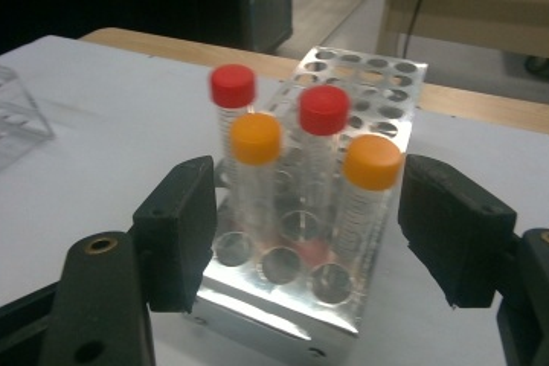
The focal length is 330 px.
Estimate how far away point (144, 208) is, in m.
0.076
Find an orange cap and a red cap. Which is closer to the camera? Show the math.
Orange cap: pixel (374, 156), depth ≈ 11.6 cm
Red cap: pixel (232, 80), depth ≈ 14.3 cm
Comparison: 11.6 < 14.3
Closer: orange cap
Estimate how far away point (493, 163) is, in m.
0.303
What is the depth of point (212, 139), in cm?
33.0
